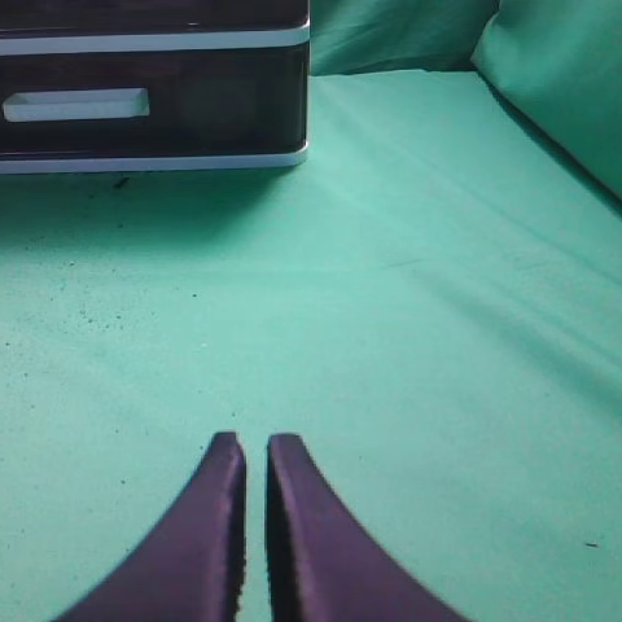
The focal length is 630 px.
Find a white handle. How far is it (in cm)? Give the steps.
Location: (112, 103)
Edges: (3, 108), (148, 102)
Size in the image = sqrt((148 - 3)^2 + (108 - 102)^2) = 145 px
Actual size ≈ 10.0 cm
Depth = focal length * actual size / size in the image = 630 * 10.0 / 145 = 43.4 cm
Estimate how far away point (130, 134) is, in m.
0.48
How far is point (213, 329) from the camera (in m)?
0.34
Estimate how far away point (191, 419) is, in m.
0.28
